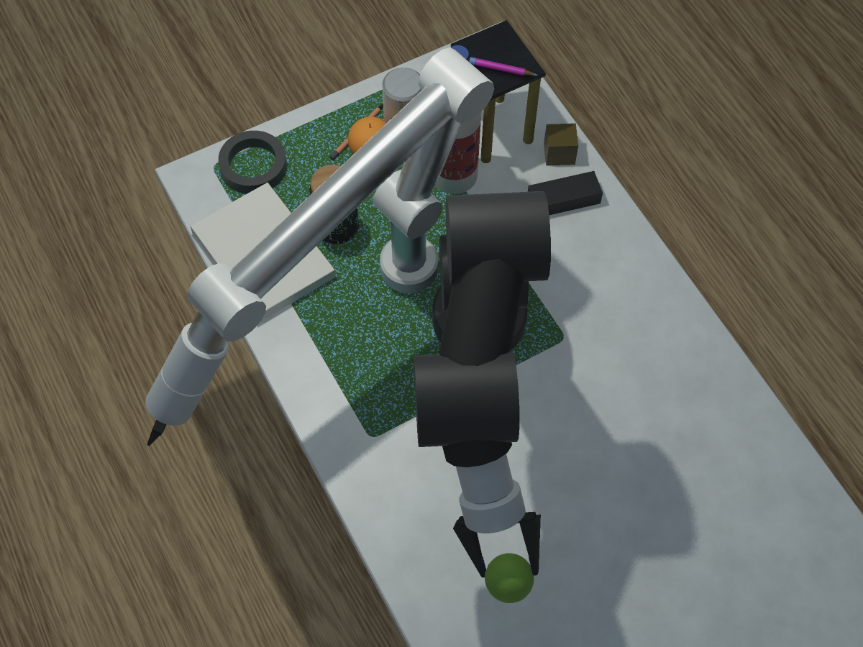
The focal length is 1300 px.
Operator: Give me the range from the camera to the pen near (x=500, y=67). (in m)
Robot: 1.96 metres
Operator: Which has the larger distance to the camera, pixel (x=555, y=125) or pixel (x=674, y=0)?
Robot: pixel (x=674, y=0)
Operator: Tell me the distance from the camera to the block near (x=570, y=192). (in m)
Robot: 2.04 metres
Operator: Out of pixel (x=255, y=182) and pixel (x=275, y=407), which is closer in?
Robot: pixel (x=255, y=182)
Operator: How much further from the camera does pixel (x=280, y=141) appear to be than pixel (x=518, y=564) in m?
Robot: 0.48 metres
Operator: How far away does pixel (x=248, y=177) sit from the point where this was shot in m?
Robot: 2.06 metres
